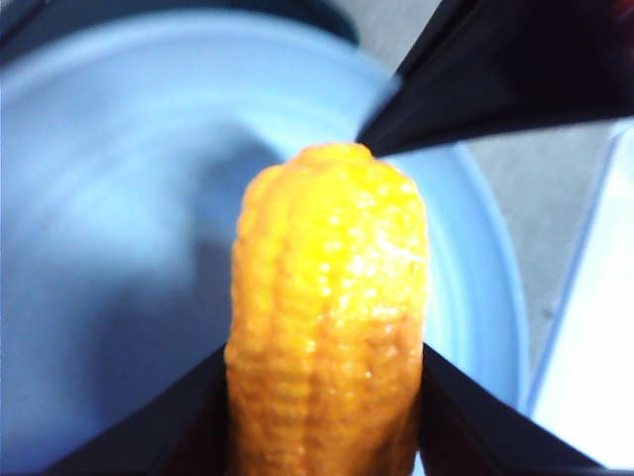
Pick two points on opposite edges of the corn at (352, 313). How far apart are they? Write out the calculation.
Real span ≈ 3.8 cm
Opposite edges: (232, 305), (423, 318)
Span in the image = √((423 − 232)² + (318 − 305)²) = 191 px
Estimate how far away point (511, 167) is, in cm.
32.5
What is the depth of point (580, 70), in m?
0.086
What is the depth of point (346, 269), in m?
0.081
